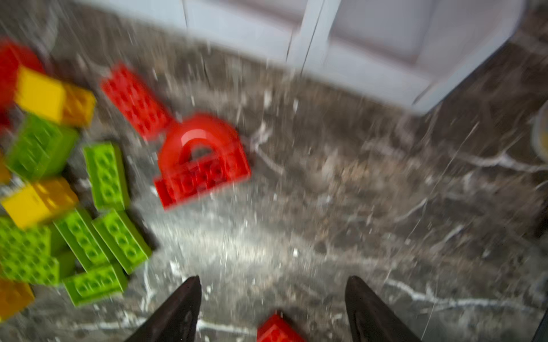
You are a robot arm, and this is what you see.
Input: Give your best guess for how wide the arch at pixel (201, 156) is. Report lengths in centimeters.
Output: 8.7 centimeters
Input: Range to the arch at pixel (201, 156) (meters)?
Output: 0.213 meters
